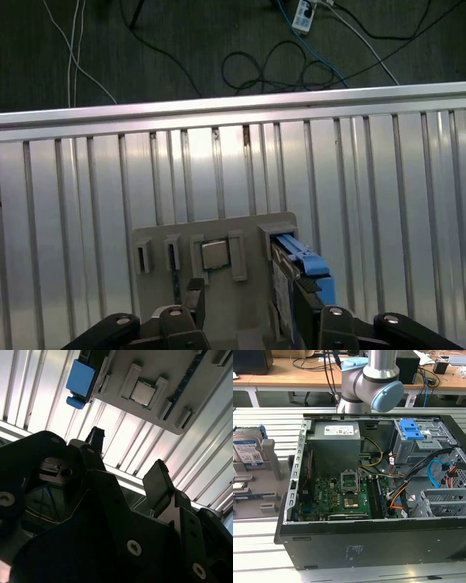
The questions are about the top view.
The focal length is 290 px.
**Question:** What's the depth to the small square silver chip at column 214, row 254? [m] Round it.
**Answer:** 0.35 m

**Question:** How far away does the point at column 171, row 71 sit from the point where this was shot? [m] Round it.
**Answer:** 1.21 m

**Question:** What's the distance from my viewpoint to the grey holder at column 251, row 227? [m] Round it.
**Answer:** 0.36 m

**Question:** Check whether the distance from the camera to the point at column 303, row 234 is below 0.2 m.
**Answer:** No

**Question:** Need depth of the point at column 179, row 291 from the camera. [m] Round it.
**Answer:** 0.36 m

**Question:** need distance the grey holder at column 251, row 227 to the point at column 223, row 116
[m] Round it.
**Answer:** 0.15 m

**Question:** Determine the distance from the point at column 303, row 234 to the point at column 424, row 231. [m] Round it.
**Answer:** 0.16 m

